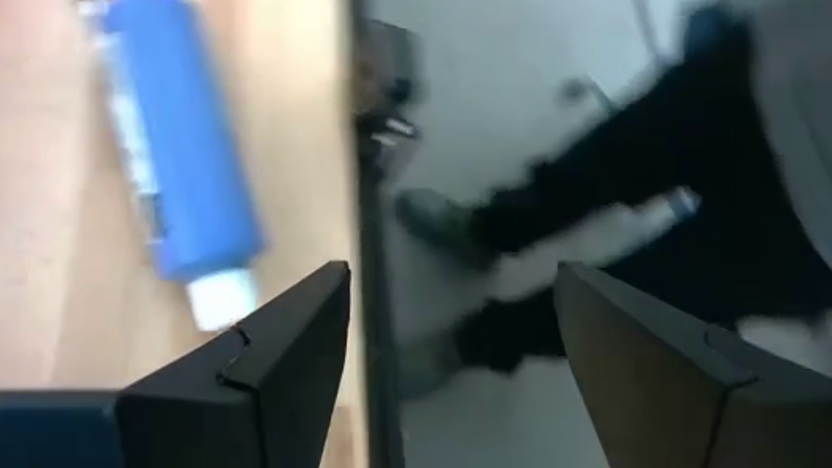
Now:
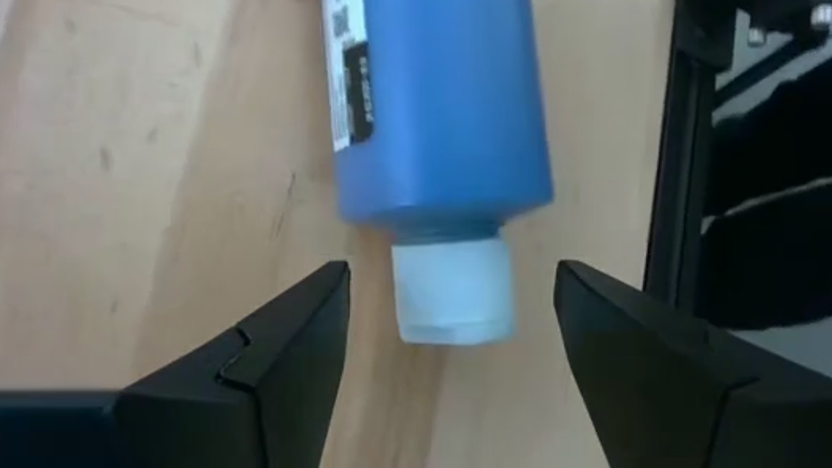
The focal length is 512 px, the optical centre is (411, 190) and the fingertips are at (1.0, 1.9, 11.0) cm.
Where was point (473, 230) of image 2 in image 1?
[229, 266]
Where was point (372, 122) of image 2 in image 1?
[166, 228]
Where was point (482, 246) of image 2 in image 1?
[236, 273]
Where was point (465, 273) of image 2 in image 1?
[229, 289]
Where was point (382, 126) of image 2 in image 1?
[172, 229]
